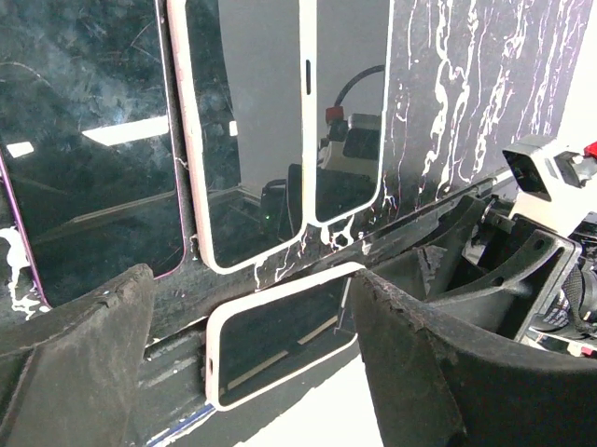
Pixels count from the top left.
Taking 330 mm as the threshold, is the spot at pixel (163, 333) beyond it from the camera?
nope
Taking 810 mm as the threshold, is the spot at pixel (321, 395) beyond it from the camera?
nope
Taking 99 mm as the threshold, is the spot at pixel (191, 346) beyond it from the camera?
yep
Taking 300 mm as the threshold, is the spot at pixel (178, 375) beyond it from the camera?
nope
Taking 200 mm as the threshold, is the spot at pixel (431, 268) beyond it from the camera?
yep
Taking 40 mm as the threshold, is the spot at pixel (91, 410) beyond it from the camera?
yep
